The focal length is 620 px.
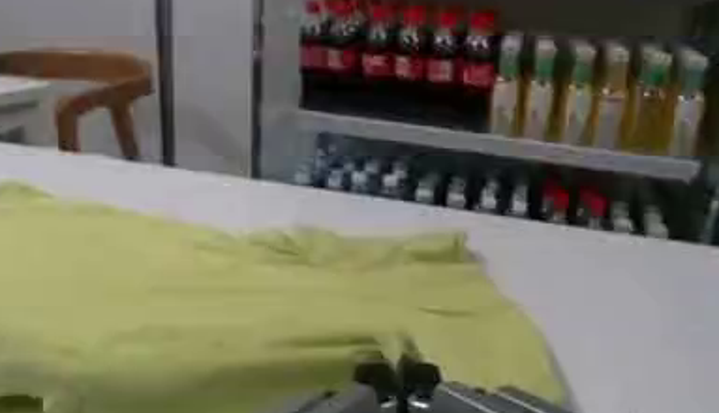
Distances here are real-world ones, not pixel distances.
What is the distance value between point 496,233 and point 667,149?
827mm

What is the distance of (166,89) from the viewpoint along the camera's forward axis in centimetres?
214.1

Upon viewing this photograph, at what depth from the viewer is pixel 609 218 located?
1.35 m

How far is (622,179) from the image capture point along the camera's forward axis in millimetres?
1428

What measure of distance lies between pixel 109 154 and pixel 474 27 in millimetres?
1513

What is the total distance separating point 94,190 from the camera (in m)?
0.62

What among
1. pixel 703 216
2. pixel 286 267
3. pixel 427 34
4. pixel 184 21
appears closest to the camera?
pixel 286 267

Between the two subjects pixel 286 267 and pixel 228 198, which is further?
pixel 228 198

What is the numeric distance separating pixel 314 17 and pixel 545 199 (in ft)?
2.12

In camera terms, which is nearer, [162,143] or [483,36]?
[483,36]

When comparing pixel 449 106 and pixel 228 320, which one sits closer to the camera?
pixel 228 320

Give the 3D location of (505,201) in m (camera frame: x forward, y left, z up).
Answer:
(1.425, -0.338, 0.010)

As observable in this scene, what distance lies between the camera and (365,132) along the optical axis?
1364 millimetres

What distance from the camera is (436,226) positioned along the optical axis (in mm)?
593

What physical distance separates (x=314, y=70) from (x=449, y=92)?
303 mm

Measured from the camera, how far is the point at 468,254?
0.53 meters

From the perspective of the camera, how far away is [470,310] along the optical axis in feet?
1.41

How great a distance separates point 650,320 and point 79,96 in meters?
1.37

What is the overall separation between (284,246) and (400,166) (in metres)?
1.03

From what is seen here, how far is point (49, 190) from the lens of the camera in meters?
0.62

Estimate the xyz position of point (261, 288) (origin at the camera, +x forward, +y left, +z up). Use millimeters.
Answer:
(443, 69, -58)

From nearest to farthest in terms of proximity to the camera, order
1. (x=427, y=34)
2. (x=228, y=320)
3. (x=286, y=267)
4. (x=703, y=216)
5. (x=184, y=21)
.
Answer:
(x=228, y=320) → (x=286, y=267) → (x=703, y=216) → (x=427, y=34) → (x=184, y=21)

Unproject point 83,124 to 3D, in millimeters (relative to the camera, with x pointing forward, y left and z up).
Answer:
(2302, 999, 293)
